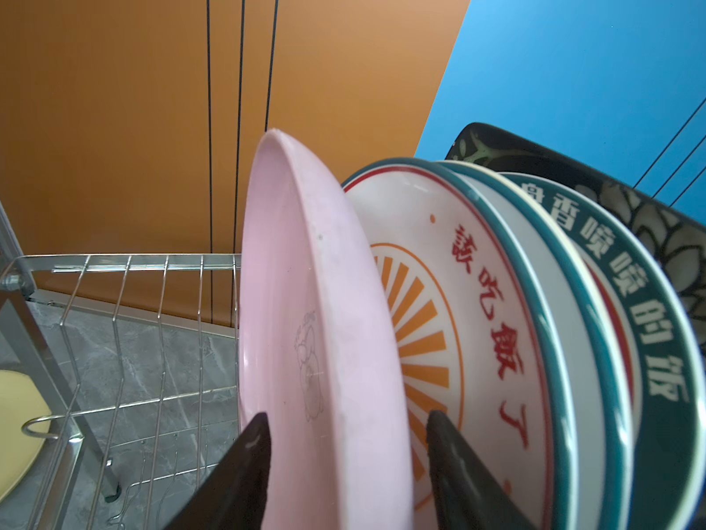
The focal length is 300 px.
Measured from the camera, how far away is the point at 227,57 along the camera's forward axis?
0.344 meters

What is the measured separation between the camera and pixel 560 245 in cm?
9.2

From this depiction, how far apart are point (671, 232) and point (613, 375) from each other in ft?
0.247

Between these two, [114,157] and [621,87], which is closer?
[621,87]

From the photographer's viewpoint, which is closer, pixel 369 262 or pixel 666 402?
pixel 369 262

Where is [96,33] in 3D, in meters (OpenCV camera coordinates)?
(-0.296, -0.250, 0.331)

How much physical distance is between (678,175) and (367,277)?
584mm

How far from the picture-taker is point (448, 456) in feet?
0.252

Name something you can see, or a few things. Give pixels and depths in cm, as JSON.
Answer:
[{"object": "white sunburst plate", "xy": [440, 321], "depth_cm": 12.3}, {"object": "round pink plate", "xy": [325, 321], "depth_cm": 6.4}]

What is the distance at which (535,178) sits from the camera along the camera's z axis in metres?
0.150

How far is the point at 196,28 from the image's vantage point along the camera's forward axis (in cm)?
32.8

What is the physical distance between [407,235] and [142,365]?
53.2 centimetres

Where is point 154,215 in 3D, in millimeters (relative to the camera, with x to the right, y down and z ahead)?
(-315, -73, 464)

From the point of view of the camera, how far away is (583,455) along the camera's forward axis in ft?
0.251

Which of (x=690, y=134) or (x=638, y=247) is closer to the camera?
(x=638, y=247)

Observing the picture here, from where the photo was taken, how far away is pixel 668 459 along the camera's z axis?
102 mm

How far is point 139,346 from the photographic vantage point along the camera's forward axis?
0.505 meters

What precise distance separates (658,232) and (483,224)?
0.083 m
